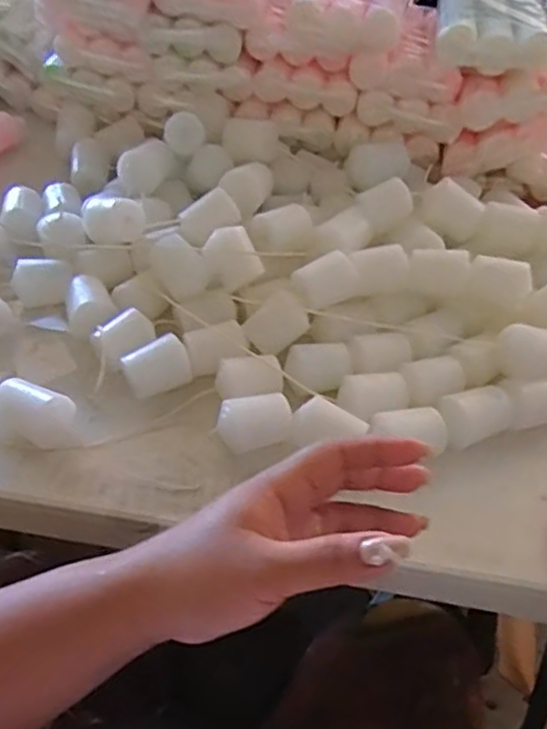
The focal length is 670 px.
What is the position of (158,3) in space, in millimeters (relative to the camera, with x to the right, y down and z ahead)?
(-107, -331, 649)

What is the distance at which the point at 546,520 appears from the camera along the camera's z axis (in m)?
0.450

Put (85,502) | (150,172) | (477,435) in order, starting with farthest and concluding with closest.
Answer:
(150,172), (477,435), (85,502)

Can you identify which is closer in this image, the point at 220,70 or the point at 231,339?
the point at 231,339

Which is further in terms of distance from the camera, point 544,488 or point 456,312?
point 456,312

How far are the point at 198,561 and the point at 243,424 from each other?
0.641 ft

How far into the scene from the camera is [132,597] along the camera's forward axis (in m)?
0.271

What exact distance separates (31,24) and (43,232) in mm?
304

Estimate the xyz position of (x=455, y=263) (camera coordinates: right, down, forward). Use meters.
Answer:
(0.142, -0.077, 0.538)

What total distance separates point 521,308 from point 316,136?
0.291 meters

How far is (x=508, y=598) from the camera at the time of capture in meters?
0.423

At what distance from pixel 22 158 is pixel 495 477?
0.617 metres

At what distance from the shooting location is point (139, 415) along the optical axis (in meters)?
0.490

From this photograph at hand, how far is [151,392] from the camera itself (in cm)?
49.4

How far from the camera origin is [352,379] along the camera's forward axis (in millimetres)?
489

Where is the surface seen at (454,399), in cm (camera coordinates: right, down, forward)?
(13.0, 2.7, 48.5)

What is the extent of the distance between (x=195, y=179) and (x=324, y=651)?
1.524 ft

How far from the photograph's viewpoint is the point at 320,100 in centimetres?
68.2

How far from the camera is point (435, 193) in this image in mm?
583

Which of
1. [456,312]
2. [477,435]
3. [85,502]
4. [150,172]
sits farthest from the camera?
[150,172]

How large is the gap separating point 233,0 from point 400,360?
1.266ft

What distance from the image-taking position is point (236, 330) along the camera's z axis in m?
0.516

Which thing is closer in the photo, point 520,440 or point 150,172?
point 520,440
